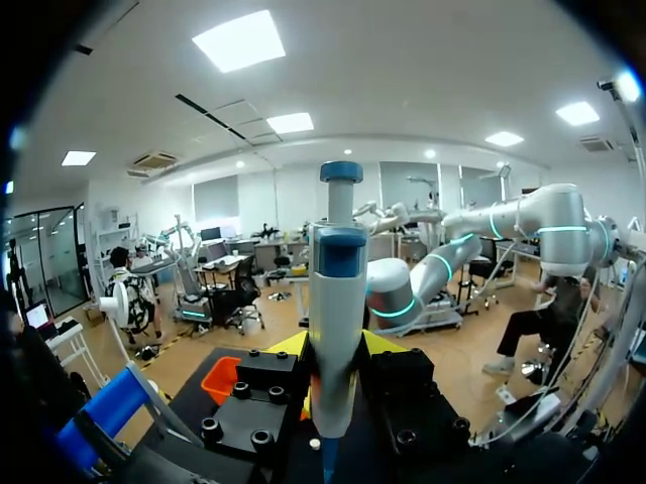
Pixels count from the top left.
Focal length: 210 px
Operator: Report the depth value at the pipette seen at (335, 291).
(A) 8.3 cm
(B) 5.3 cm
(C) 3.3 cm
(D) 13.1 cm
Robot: A
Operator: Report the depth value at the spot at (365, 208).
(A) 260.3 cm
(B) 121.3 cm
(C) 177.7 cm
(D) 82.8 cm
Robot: A
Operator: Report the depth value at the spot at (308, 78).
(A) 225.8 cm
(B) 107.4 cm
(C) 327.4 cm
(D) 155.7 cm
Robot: D
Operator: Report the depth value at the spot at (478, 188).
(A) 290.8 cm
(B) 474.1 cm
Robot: B
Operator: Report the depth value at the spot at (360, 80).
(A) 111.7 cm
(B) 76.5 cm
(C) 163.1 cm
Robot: C
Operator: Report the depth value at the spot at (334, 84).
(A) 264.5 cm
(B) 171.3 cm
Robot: B
